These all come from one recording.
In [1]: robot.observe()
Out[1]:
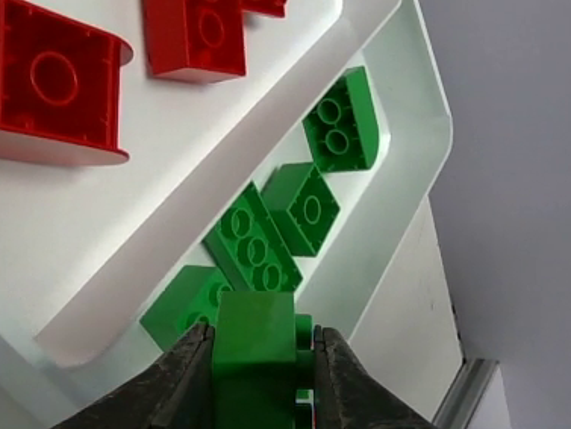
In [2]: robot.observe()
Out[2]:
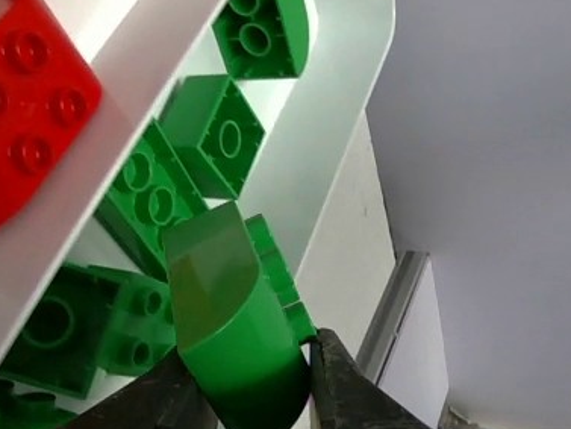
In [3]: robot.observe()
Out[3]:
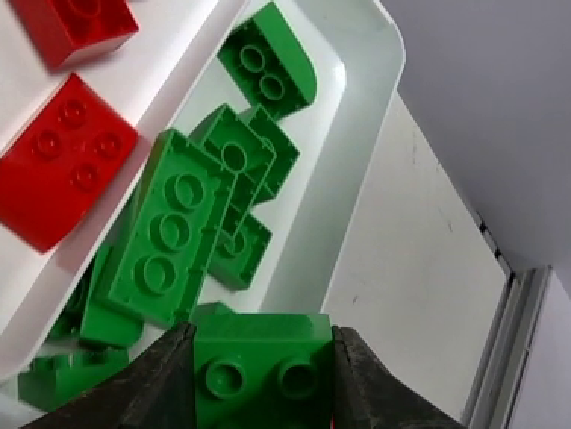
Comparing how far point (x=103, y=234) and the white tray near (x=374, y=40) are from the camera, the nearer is point (x=103, y=234).
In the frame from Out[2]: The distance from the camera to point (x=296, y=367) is 12 centimeters.
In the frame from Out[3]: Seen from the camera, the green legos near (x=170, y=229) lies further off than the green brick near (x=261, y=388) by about 8 centimeters.
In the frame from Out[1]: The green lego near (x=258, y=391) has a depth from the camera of 13 centimeters.
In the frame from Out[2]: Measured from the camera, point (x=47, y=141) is 14 centimeters away.
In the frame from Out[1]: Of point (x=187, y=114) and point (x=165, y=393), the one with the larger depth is point (x=187, y=114).
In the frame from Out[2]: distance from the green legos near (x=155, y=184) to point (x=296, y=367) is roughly 10 centimeters
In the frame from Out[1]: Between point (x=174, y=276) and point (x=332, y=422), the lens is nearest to point (x=332, y=422).
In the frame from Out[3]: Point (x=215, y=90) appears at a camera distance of 29 centimeters.
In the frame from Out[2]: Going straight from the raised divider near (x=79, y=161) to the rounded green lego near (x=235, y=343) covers 7 centimeters.
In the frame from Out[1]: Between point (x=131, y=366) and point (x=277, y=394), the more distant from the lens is point (x=131, y=366).
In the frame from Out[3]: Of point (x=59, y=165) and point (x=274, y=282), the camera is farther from point (x=274, y=282).
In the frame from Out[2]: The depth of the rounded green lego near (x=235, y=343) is 11 centimeters.
